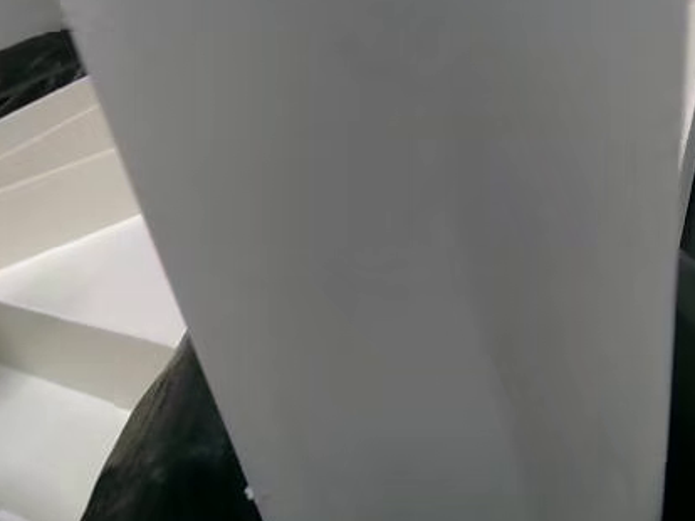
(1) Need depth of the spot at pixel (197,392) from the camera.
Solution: Estimated at 0.068 m.
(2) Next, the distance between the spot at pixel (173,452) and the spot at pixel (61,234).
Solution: That's roughly 0.281 m.
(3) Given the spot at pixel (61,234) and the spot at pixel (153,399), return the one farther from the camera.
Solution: The spot at pixel (61,234) is further away.
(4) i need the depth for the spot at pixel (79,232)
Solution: It's roughly 0.322 m from the lens.
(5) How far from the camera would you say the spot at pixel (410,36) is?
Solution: It's 0.047 m away.
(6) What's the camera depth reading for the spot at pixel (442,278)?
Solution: Maybe 0.056 m.
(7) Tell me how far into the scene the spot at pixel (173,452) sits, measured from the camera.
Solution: It's roughly 0.063 m from the lens.
